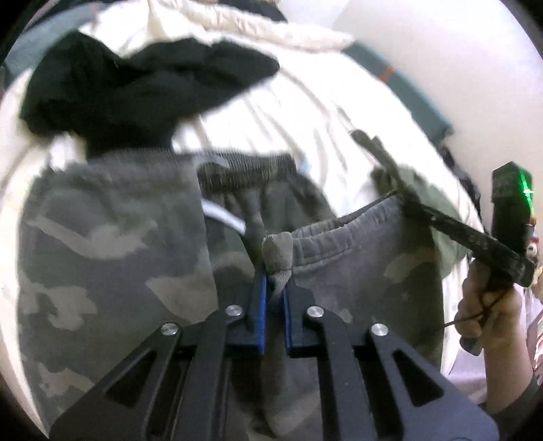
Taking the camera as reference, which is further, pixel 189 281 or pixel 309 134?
pixel 309 134

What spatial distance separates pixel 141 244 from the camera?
6.41 inches

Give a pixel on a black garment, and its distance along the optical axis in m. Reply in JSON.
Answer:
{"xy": [136, 88], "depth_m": 0.182}

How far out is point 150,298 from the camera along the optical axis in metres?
0.148

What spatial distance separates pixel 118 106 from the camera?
0.577 feet

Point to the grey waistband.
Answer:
(339, 237)

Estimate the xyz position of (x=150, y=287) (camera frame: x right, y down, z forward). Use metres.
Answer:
(-0.107, 0.060, 0.152)

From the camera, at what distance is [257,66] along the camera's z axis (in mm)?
392

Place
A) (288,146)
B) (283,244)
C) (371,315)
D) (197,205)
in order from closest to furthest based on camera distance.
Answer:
(283,244), (371,315), (197,205), (288,146)

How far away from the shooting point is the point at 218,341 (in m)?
0.060

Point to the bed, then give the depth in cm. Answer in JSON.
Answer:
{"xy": [322, 112], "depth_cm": 43.9}

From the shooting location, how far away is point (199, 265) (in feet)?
0.588

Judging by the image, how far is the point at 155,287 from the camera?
154 mm

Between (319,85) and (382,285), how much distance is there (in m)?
0.562

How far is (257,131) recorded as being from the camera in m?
0.347

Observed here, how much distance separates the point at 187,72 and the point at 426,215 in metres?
0.387

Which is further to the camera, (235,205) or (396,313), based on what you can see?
(235,205)

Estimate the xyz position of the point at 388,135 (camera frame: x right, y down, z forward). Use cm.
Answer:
(38.6, -27.4, 58.1)

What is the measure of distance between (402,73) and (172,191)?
1.309m

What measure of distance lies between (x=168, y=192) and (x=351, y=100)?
0.671 meters

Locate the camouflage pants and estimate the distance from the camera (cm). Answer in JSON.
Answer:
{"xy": [102, 244], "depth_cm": 14.1}
